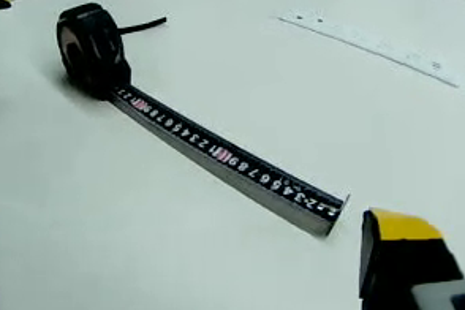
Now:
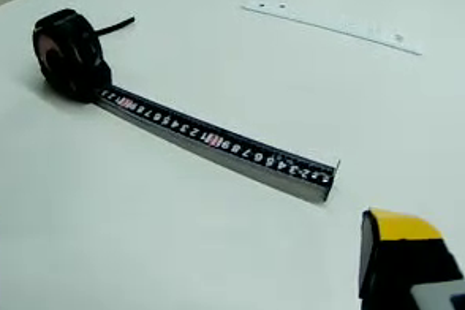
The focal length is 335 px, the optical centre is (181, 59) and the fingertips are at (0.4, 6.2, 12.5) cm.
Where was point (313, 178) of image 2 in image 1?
[318, 209]
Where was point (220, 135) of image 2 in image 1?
[229, 150]
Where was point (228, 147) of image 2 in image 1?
[235, 164]
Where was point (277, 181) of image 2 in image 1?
[281, 207]
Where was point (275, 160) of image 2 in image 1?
[282, 184]
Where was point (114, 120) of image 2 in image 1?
[126, 121]
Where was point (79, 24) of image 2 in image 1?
[102, 20]
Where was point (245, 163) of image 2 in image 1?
[251, 184]
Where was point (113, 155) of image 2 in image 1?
[120, 155]
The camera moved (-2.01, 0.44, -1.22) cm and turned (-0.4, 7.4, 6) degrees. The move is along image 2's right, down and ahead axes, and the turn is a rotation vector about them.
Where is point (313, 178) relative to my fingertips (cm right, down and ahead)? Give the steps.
In image 1: (318, 209)
Lens distortion: too large to triangulate
Estimated depth ≈ 22.0 cm
Right of the camera ≈ 9.6 cm
Down from the camera ≈ 8.7 cm
From the fingertips = (right, down, depth) - fingertips = (9.6, 8.7, 22.0) - (0.4, 6.2, 12.5) = (9.2, 2.5, 9.5) cm
Would the fingertips close on that exact spot? no
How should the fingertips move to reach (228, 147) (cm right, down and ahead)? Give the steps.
In image 1: (235, 164)
Lens distortion: small
With the camera's turn undone = (235, 164) rotated by (0.4, -7.4, -6) degrees = (202, 156)
Disparity in x = 202 - 228 = -26 px
Pixels from centre = 202 - 181 = 21 px
Depth = (focal length · move right - pixels from centre · move ahead) / disparity = (335 · (-2.01) - 21 · (-1.22)) / (-26) = (-673.35 - (-25.62)) / (-26) = -647.73 / (-26) = 24.9 cm
Right of the camera ≈ 3.6 cm
Down from the camera ≈ 6.8 cm
From the fingertips = (right, down, depth) - fingertips = (3.6, 6.8, 24.9) - (0.4, 6.2, 12.5) = (3.2, 0.6, 12.4) cm
Would the fingertips close on that exact spot? no
